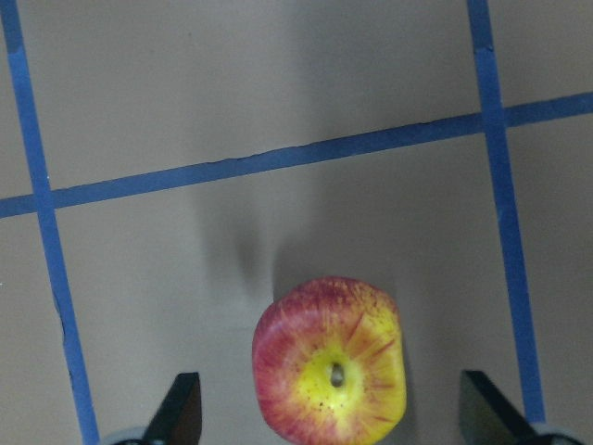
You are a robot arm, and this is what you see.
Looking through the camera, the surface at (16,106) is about 22.5 cm away.
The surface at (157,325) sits 22.9 cm from the camera.
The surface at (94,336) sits 23.2 cm from the camera.
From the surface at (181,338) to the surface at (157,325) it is 1.5 cm.
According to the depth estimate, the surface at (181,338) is 22.8 cm from the camera.
